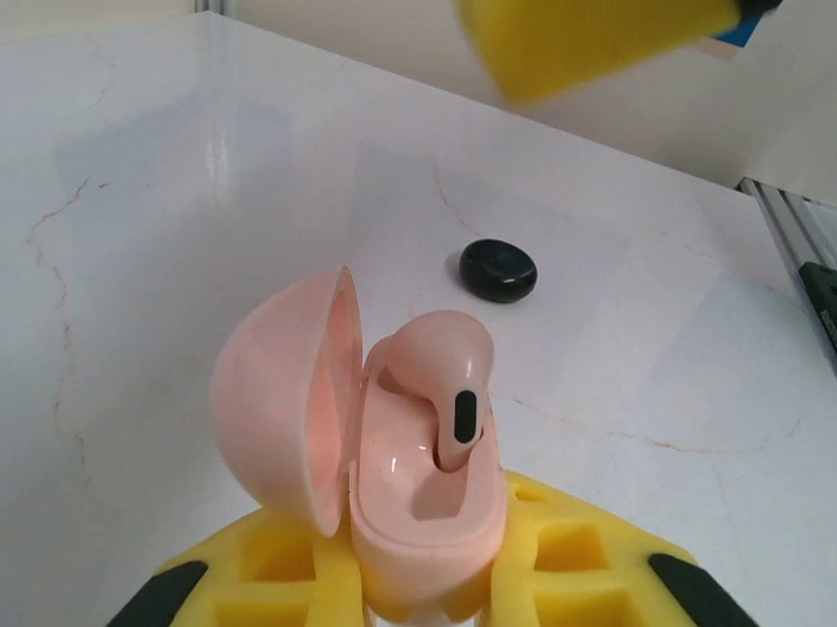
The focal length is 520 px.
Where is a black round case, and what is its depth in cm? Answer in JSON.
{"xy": [497, 271], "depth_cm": 30.8}
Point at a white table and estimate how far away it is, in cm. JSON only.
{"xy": [196, 261], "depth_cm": 28.4}
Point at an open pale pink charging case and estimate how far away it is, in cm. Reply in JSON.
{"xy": [392, 483], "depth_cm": 6.8}
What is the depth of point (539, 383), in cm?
27.0
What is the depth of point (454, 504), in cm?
6.7
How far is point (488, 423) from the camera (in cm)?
7.7
